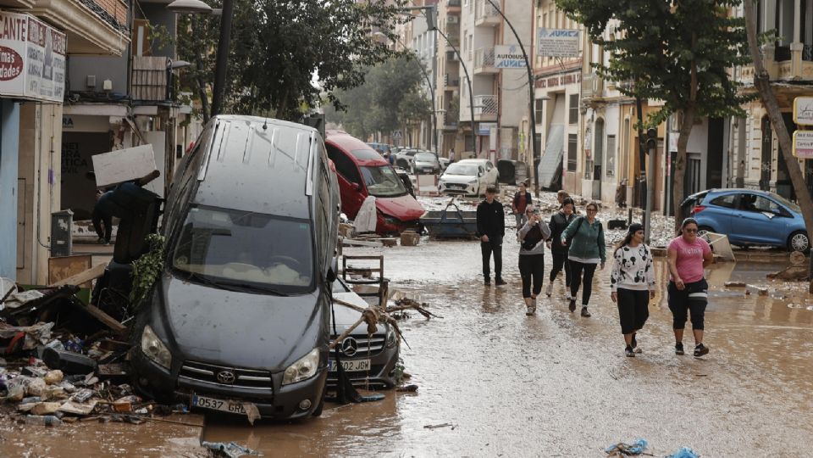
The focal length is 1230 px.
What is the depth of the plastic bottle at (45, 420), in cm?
939.1
